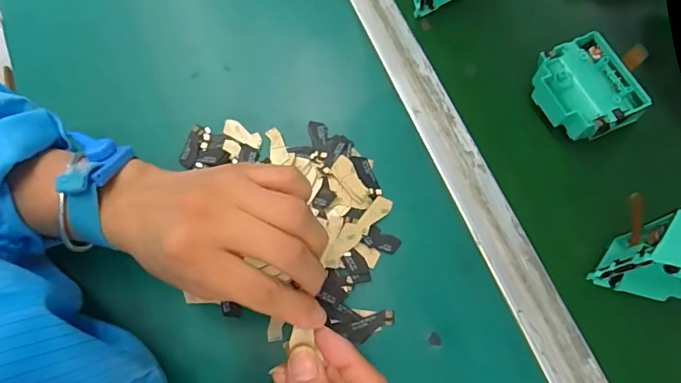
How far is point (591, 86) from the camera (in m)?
0.347
